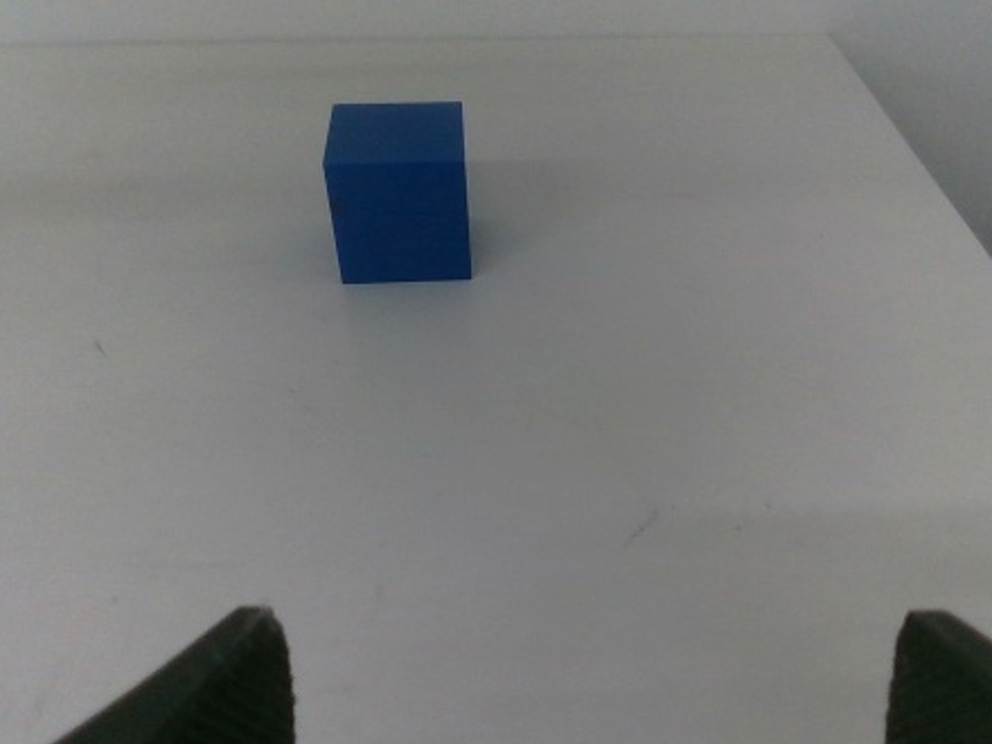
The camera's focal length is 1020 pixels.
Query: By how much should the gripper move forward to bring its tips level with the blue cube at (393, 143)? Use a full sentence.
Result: The gripper's remaining advance to be level with the blue cube at (393, 143) is 0.288m.
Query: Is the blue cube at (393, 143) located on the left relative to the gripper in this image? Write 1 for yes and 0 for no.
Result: 1
